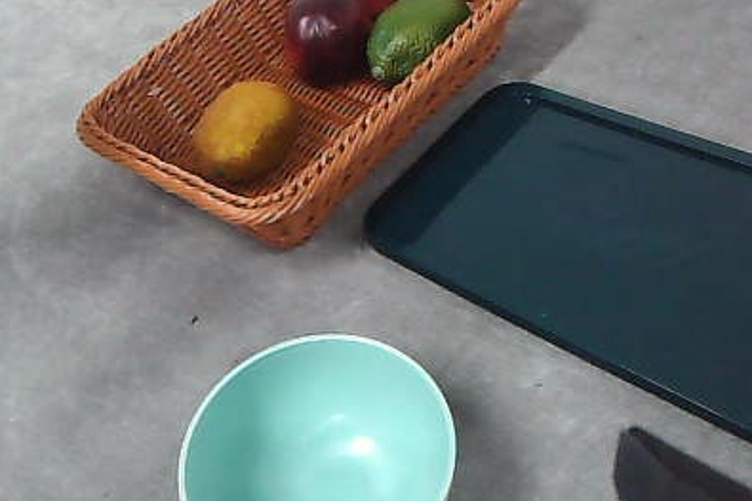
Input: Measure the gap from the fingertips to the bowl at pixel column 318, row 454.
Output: 0.301 m away.
